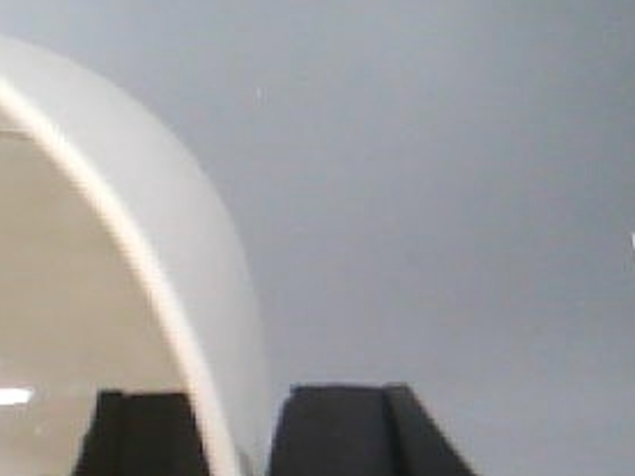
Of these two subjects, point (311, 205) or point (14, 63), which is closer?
point (14, 63)

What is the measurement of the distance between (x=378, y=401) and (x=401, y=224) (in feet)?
4.228

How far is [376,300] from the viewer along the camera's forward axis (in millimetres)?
1302

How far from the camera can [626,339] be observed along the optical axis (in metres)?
1.311

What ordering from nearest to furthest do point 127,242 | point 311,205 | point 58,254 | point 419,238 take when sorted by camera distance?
1. point 127,242
2. point 58,254
3. point 311,205
4. point 419,238

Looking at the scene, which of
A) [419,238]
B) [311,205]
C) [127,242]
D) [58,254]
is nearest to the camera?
[127,242]

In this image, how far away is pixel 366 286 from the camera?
128.7 centimetres

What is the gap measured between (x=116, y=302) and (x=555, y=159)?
1.211 metres

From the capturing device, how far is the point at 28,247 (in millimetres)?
174

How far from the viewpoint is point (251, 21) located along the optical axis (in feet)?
4.339

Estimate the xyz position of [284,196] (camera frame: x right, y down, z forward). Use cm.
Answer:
(-3.6, -4.5, 122.2)

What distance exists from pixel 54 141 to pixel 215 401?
0.083 ft

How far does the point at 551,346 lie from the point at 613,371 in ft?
0.260

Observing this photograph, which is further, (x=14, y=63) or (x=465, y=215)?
(x=465, y=215)

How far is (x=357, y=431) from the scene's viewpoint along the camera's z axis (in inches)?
4.07

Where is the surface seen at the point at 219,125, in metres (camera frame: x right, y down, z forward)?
(-0.112, -0.129, 1.289)

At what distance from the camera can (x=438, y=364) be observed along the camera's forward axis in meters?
1.412

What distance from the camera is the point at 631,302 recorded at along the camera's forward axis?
1.282 metres

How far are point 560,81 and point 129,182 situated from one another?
1320 millimetres

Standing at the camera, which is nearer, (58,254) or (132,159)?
(132,159)

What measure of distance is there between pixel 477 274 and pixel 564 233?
0.124 m

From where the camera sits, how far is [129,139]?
0.378 ft

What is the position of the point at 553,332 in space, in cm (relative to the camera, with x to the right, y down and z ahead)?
(28.3, 11.2, 140.3)
